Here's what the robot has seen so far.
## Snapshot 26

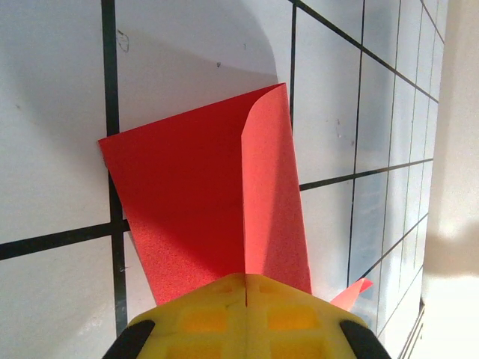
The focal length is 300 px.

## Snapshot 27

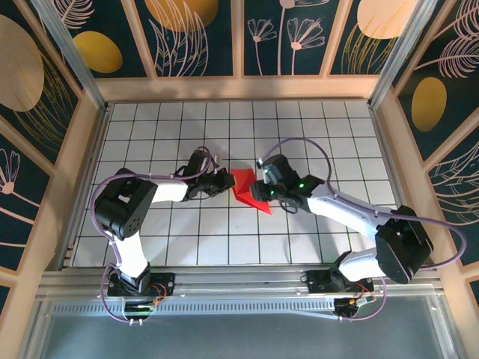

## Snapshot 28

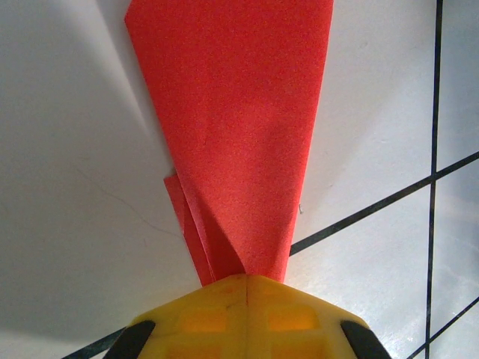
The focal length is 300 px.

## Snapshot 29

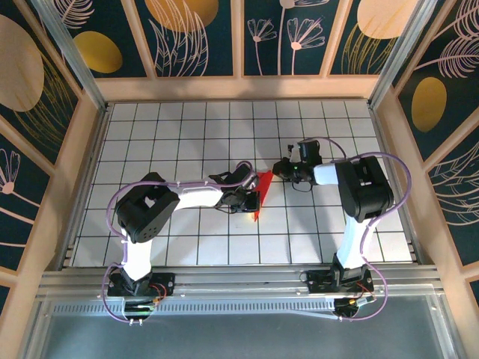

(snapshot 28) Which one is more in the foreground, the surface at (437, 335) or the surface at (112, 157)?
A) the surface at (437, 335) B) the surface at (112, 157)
B)

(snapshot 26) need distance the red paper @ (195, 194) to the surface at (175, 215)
1.1 cm

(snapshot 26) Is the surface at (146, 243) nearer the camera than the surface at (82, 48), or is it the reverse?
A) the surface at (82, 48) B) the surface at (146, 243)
A)

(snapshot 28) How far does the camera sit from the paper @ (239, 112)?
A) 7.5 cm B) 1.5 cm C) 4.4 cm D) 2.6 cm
A)

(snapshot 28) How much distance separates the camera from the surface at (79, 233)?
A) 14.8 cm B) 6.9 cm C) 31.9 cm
B)

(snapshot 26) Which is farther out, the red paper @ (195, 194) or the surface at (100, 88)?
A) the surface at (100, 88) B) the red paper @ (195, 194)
B)

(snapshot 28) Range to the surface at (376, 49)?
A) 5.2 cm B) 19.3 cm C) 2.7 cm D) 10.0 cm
D)

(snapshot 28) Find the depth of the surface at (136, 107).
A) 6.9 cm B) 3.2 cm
A)

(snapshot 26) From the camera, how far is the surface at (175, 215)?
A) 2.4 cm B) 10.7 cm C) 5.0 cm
B)

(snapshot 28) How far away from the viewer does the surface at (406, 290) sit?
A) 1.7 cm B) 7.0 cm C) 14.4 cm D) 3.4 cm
C)

